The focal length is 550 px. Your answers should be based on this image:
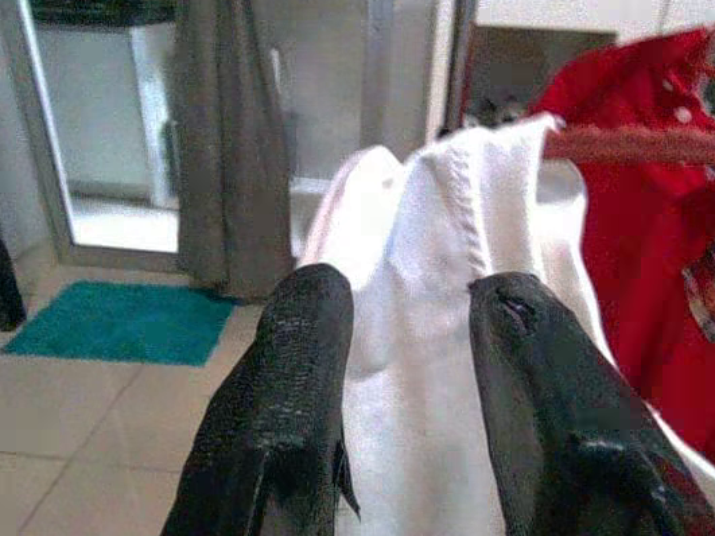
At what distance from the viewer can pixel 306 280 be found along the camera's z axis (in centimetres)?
8.6

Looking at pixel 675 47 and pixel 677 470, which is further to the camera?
pixel 675 47

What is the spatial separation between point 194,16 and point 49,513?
95.0 centimetres

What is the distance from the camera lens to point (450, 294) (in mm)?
131

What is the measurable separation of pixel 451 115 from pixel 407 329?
0.394m

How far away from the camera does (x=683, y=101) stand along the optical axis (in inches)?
17.72

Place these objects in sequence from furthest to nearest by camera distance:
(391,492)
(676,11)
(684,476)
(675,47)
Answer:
(676,11), (675,47), (391,492), (684,476)

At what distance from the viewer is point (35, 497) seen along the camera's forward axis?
3.093 feet

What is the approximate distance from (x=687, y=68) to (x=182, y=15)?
3.196ft

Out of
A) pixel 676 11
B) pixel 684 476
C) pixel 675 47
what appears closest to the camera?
pixel 684 476

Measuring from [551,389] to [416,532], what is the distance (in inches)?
2.65

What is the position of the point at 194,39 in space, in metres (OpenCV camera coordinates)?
(-0.333, -0.467, 1.109)

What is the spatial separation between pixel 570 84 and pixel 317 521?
0.549m

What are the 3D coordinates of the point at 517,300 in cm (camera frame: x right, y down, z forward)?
(2.4, 0.5, 8.2)

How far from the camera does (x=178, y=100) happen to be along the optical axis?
1183 mm

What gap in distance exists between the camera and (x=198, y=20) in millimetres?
1092

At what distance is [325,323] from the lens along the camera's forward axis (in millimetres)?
77

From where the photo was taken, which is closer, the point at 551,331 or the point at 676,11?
the point at 551,331

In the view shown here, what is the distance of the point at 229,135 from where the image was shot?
3.920 feet

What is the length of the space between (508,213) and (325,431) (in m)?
0.092

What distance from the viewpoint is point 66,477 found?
38.46 inches

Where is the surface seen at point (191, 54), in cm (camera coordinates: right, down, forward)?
(-34.3, -44.2, 112.6)
